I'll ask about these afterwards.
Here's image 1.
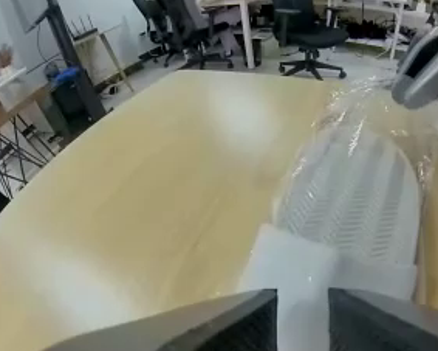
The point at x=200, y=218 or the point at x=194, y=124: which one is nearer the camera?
the point at x=200, y=218

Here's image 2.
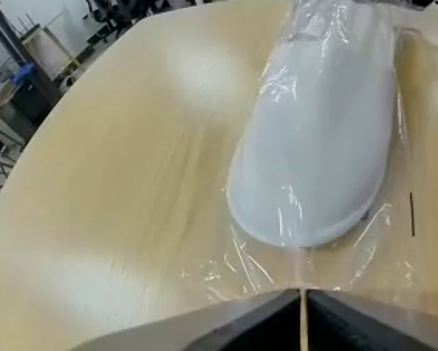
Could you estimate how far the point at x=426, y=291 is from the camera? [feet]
0.3 feet

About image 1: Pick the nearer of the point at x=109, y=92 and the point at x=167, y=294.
the point at x=167, y=294

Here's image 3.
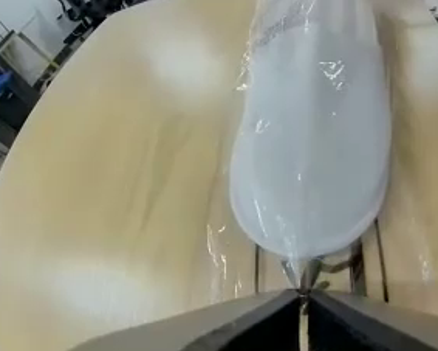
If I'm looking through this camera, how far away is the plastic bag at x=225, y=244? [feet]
0.5 feet

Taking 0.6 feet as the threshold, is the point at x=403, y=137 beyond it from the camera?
nope

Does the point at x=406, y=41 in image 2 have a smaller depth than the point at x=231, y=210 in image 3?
nope

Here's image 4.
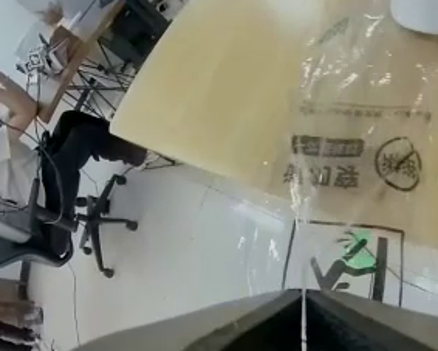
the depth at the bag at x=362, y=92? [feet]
0.5 feet

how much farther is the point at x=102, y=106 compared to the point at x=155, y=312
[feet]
3.9 feet

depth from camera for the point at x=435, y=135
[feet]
0.4 feet

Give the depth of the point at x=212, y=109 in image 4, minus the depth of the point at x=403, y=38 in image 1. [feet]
-5.2 feet

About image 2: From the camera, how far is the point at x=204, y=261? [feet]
0.5 feet

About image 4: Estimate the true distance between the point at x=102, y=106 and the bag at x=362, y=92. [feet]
9.0 feet

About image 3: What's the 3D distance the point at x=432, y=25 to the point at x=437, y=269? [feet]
0.9 feet

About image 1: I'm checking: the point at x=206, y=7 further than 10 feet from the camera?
nope

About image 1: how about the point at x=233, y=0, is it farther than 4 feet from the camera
yep

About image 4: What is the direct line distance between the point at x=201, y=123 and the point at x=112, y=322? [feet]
6.0 feet

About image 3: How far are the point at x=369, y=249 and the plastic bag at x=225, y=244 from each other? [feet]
0.3 feet

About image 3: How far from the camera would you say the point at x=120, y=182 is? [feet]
0.7 feet

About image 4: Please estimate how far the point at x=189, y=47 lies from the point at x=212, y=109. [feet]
0.5 feet

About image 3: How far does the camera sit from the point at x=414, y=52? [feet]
0.5 feet

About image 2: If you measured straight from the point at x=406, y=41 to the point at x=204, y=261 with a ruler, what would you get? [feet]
1.0 feet

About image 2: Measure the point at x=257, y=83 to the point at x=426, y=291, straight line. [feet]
0.7 feet

